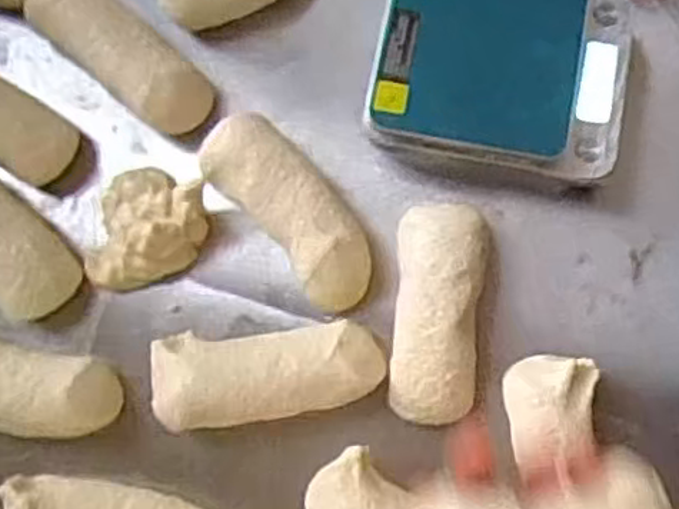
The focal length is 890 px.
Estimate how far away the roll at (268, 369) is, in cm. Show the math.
Endpoints: (151, 385), (387, 367)
Physical size: about 11.5 cm
Apparent size = sqrt((387 - 151)^2 + (385 - 367)^2) = 237 px
Distance from the camera = focal length * physical size / apparent size = 890 * 11.5 / 237 = 43.2 cm
